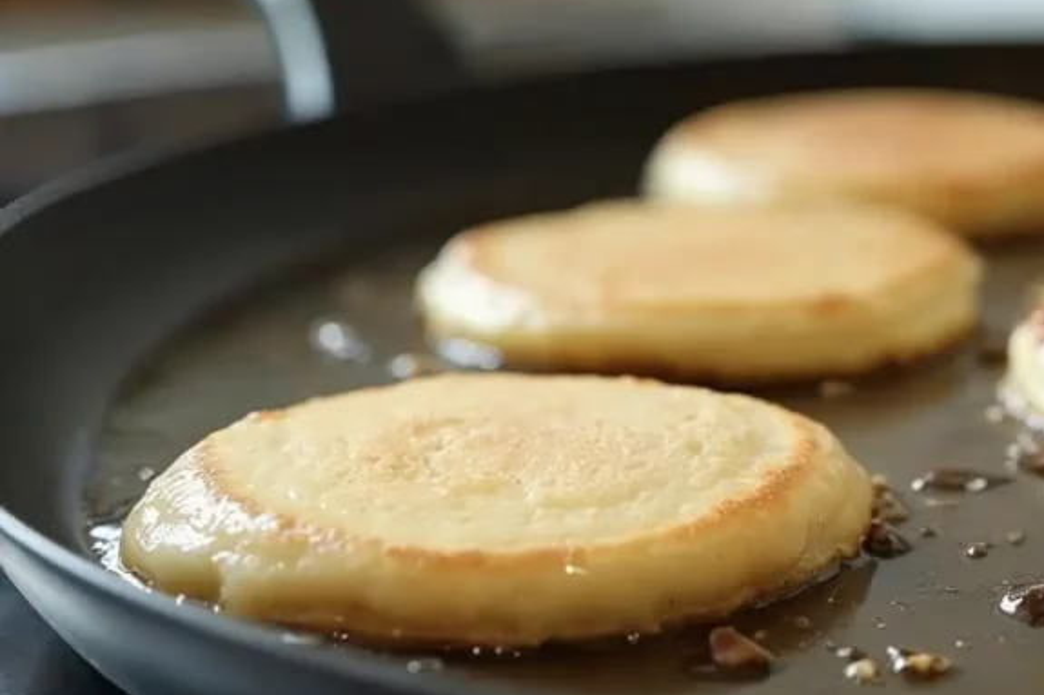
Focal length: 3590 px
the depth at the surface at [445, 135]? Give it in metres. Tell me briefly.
The distance from the camera to the surface at [445, 135] is 0.546 m.
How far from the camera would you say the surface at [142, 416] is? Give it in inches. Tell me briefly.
The surface at [142, 416] lies at roughly 17.7 in from the camera.
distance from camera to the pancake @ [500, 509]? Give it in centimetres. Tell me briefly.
The pancake @ [500, 509] is at a depth of 39.9 cm.
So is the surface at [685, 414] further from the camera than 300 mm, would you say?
Yes.
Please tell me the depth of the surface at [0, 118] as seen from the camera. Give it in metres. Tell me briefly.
The estimated depth of the surface at [0, 118] from the camera is 0.619 m.
